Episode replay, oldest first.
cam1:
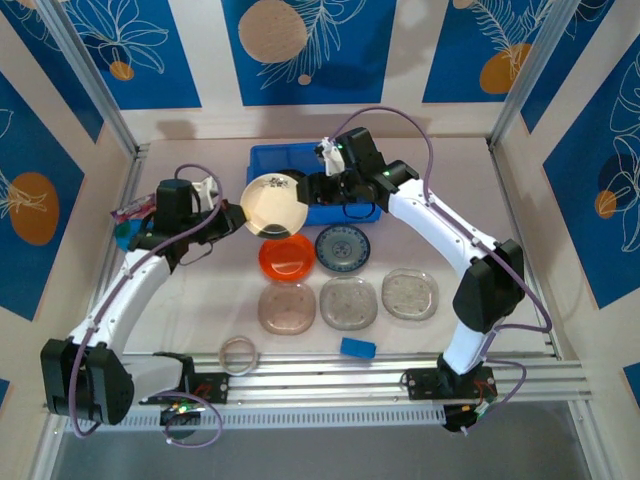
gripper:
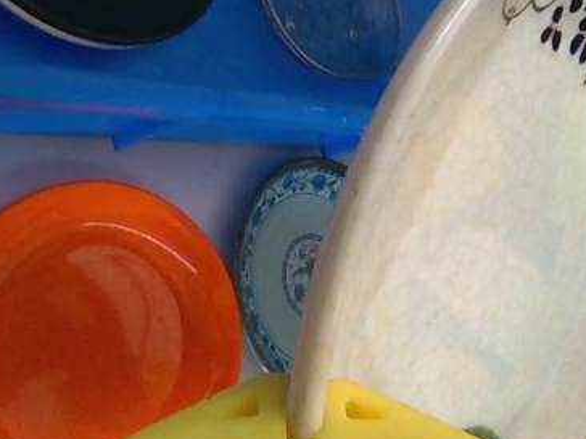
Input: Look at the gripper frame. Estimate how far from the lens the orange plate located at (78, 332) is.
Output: The distance between the lens and the orange plate located at (78, 332) is 28.2 centimeters.
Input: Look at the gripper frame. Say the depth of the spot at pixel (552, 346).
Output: The camera sees the spot at pixel (552, 346) at a depth of 17.1 centimeters.
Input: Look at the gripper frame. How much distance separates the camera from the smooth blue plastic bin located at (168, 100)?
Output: The smooth blue plastic bin located at (168, 100) has a depth from the camera of 22.2 centimeters.
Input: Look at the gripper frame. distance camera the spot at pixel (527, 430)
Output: The distance between the lens and the spot at pixel (527, 430) is 17.1 centimeters.
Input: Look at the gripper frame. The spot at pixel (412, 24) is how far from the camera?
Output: The spot at pixel (412, 24) lies at roughly 45.5 centimeters from the camera.
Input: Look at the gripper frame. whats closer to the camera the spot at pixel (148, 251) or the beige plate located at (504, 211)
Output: Comparing the spot at pixel (148, 251) and the beige plate located at (504, 211), the smaller distance from the camera belongs to the beige plate located at (504, 211).
